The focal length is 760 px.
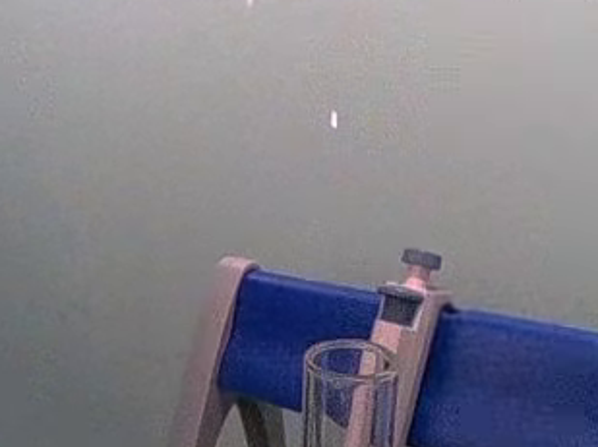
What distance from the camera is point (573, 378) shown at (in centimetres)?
31.5

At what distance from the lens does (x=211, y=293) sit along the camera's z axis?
0.44 meters

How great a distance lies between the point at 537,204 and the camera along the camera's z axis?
17.31 inches

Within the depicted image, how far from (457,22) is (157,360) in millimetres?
364

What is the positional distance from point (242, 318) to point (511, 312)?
0.16 meters

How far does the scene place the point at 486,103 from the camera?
456 millimetres

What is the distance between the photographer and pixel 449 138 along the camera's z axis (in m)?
0.47

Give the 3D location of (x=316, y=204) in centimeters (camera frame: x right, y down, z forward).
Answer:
(1.2, -1.3, 53.4)

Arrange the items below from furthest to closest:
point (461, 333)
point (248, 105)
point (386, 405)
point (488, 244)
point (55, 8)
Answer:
1. point (55, 8)
2. point (248, 105)
3. point (488, 244)
4. point (461, 333)
5. point (386, 405)

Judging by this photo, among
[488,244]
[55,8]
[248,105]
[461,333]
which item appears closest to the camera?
[461,333]

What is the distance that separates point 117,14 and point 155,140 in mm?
116

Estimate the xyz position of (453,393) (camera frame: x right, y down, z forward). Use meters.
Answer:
(0.071, 0.078, 0.345)

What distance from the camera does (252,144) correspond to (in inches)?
22.28

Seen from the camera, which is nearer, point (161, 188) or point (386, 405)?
point (386, 405)

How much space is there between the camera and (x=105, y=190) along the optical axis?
2.193ft

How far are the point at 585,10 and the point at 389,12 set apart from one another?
0.408ft

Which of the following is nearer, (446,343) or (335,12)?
(446,343)

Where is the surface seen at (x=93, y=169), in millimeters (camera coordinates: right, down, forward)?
(-181, -48, 676)

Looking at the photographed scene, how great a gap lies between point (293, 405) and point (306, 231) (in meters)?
0.17

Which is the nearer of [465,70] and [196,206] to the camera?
[465,70]

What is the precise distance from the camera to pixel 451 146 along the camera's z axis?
0.47 metres

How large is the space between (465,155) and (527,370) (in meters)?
0.17

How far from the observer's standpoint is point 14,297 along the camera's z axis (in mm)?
760
